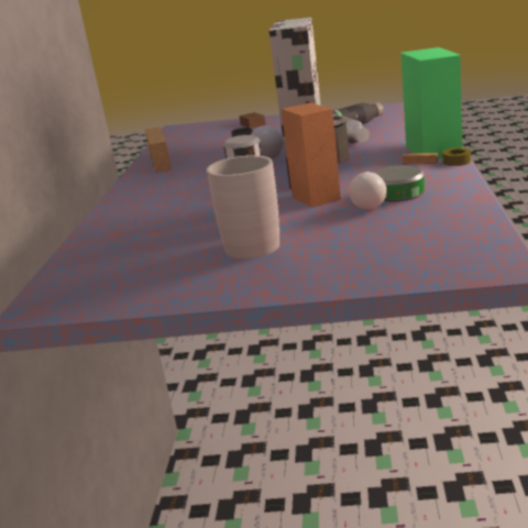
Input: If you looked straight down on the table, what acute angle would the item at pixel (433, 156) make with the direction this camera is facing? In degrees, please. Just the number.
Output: 66
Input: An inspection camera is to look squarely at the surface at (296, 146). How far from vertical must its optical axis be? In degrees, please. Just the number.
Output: 90
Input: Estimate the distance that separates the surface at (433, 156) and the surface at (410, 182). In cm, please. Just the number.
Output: 19.0
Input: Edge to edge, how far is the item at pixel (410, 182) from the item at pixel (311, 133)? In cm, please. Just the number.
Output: 5.1
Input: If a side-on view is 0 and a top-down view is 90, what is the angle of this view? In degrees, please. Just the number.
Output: 24
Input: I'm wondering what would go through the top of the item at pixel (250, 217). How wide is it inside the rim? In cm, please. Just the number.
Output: 8.1
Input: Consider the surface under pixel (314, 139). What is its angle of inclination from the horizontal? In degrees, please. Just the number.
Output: 90
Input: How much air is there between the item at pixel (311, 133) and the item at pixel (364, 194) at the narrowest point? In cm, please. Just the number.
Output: 3.9
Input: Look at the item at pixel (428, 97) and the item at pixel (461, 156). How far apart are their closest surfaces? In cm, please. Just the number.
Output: 0.7
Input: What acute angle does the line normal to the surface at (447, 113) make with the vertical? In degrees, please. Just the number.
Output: 90
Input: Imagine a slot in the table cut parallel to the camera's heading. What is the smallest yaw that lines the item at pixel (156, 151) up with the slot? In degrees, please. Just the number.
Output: 9
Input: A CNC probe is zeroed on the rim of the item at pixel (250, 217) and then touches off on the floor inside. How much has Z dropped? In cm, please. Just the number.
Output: 11.6
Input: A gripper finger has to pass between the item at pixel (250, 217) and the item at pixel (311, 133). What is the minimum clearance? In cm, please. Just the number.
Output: 11.8
